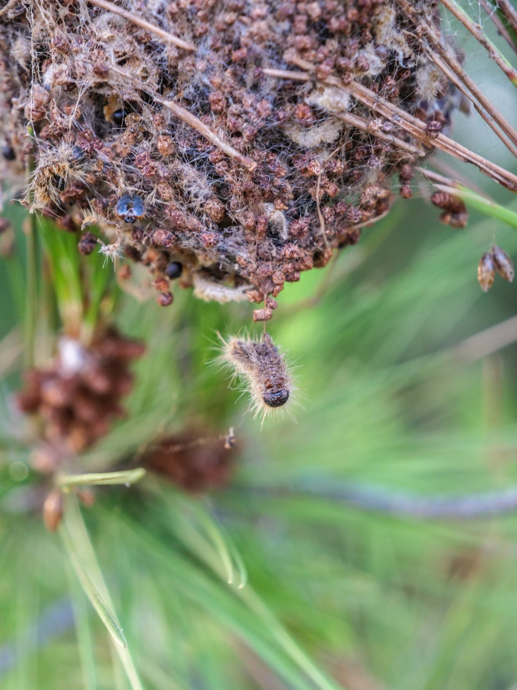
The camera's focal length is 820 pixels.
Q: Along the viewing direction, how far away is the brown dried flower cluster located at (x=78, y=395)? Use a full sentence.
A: The brown dried flower cluster located at (x=78, y=395) sits 17.1 centimetres from the camera.
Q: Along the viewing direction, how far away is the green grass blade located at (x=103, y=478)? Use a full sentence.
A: The green grass blade located at (x=103, y=478) sits 12.6 centimetres from the camera.
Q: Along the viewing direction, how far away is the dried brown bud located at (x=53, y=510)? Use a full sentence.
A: The dried brown bud located at (x=53, y=510) sits 16.0 centimetres from the camera.
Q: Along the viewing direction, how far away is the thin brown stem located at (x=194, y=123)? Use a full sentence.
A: The thin brown stem located at (x=194, y=123) sits 12.4 centimetres from the camera.
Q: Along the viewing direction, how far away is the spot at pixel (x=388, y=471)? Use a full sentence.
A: The spot at pixel (x=388, y=471) sits 19.7 centimetres from the camera.
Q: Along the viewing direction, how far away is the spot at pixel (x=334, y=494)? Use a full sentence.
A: The spot at pixel (x=334, y=494) sits 19.0 centimetres from the camera.
